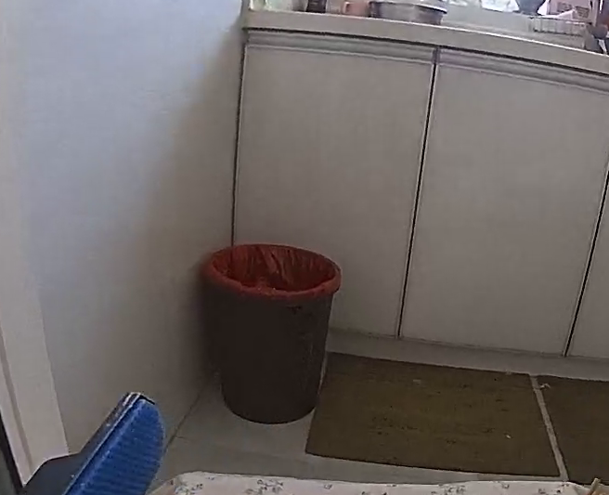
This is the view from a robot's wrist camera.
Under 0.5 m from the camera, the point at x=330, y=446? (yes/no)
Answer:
no
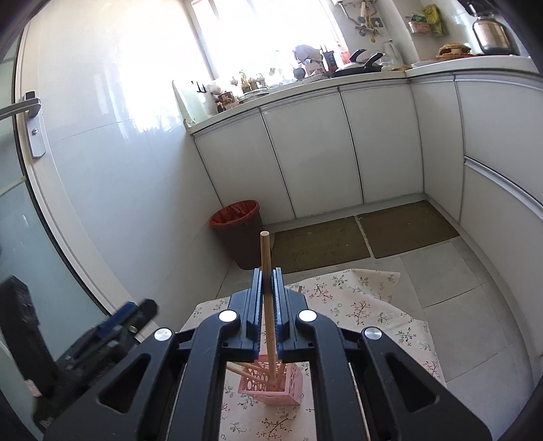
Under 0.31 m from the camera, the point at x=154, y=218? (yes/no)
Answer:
no
